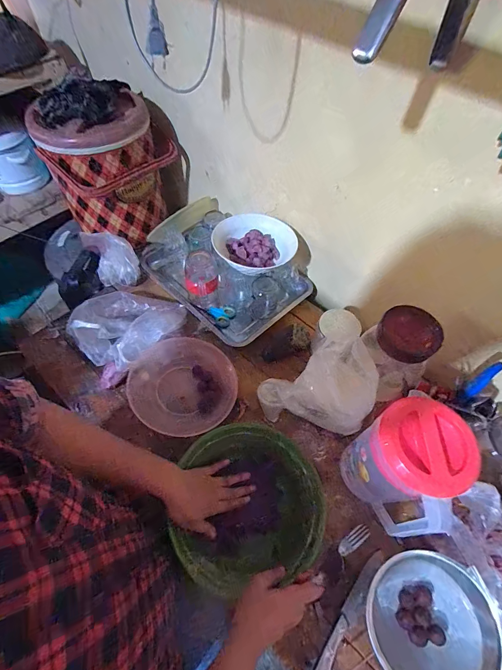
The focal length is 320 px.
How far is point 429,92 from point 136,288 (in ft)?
2.30

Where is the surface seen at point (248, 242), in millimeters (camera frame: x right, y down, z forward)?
(-8, -218, 767)

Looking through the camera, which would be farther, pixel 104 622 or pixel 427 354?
pixel 427 354

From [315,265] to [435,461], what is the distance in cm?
53.7

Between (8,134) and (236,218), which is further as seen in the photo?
(8,134)

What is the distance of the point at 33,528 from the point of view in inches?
8.18

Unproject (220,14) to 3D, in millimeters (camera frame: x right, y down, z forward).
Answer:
(-56, -569, 597)

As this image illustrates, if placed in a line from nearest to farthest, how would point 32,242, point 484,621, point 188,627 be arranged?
point 188,627, point 484,621, point 32,242

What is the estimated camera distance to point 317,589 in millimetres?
405

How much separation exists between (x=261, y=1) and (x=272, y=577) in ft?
2.97

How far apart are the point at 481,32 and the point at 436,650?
0.80 m

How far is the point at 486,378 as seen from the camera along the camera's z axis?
514mm

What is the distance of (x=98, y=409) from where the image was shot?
647mm

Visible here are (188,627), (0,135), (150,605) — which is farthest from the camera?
(0,135)

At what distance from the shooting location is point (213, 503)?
49.2 centimetres

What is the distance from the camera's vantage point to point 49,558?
0.672 feet

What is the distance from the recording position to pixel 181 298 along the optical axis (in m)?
0.83

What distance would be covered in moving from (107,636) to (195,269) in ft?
2.19

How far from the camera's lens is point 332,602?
487 millimetres

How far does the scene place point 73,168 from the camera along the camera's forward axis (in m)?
0.78

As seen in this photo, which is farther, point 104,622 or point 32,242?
point 32,242

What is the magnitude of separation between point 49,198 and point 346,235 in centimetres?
105.4

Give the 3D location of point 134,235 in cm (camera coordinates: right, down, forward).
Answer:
(-34.6, -29.1, 95.3)
